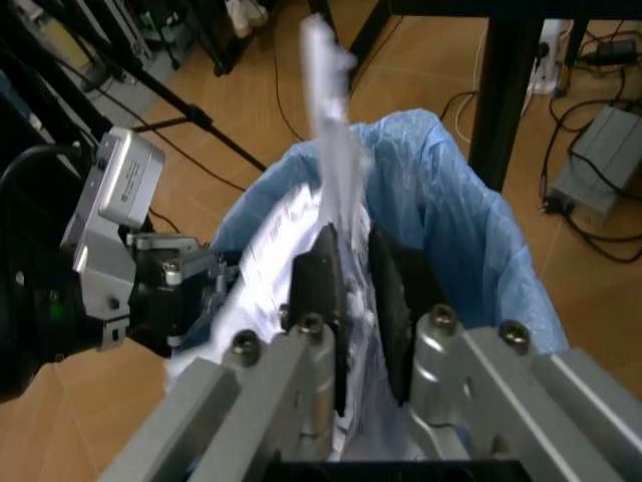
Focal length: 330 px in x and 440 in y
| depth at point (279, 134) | 1.49 meters |
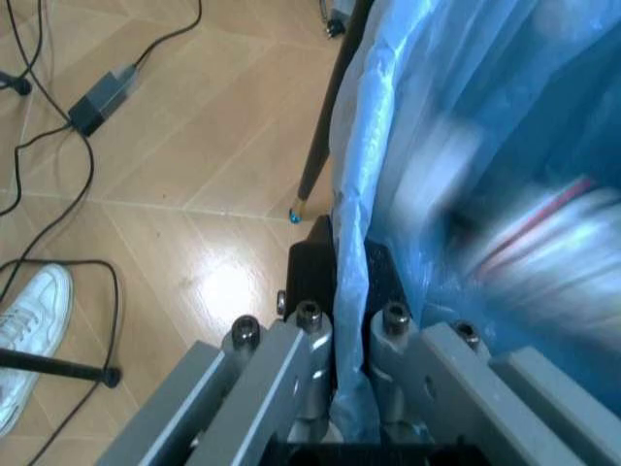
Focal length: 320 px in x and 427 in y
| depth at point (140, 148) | 0.77 meters |
